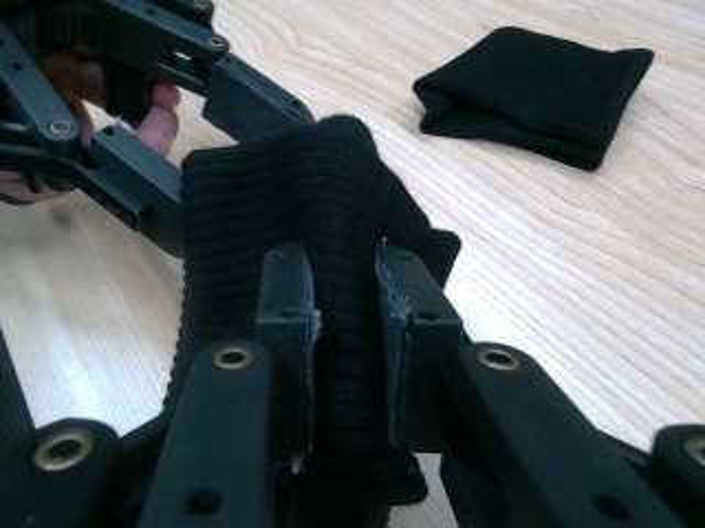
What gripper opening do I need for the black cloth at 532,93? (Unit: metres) About 0.092 m.
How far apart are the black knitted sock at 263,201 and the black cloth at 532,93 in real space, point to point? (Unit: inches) Estimated: 8.3 in.
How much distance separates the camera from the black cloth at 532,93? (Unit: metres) The depth is 0.249 m.
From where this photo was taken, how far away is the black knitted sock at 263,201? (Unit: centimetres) Maybe 10.4 cm.
